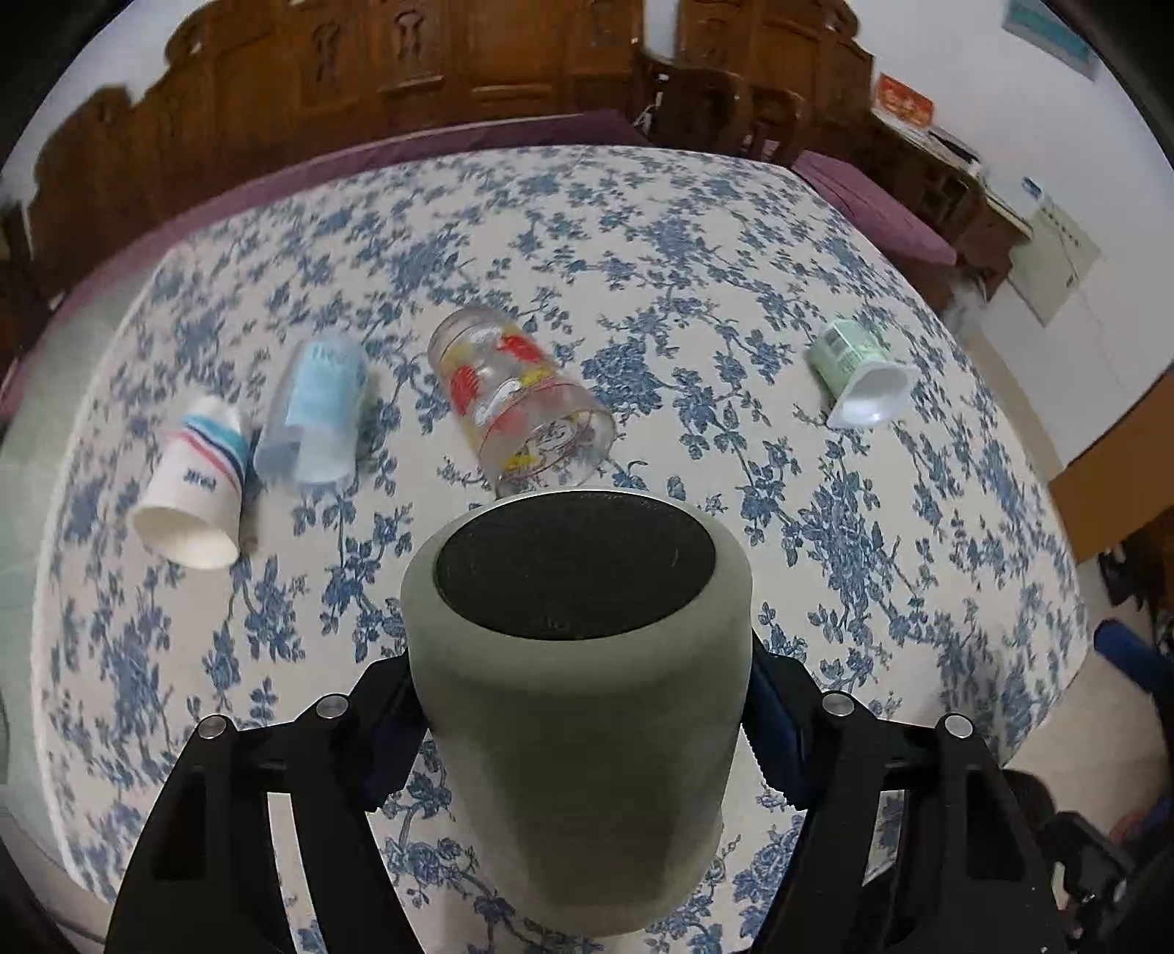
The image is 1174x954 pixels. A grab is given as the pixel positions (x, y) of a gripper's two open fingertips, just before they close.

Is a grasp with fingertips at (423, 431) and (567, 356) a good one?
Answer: Yes

